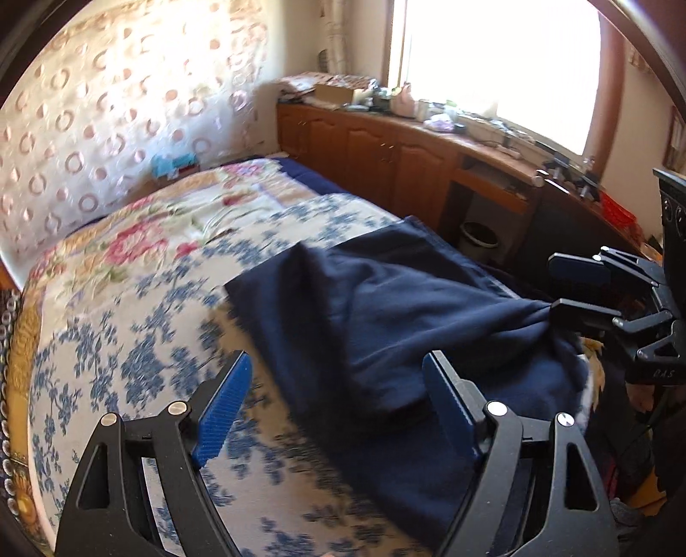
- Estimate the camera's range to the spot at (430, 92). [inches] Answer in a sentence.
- Along the camera's viewing axis, the spot at (430, 92) is 49.6 in out.
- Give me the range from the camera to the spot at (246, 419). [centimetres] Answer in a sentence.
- Looking through the camera, the spot at (246, 419) is about 16.6 cm away.
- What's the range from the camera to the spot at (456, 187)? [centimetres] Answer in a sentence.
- Relative to the camera, the spot at (456, 187) sits at a depth of 117.0 cm.
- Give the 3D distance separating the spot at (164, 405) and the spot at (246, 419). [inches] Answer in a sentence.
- As the crow flies, the spot at (164, 405) to the spot at (246, 419) is 2.7 in.
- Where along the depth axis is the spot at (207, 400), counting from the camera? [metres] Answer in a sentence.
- The spot at (207, 400) has a depth from the camera of 0.074 m.
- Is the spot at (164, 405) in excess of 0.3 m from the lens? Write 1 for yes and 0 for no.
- 0
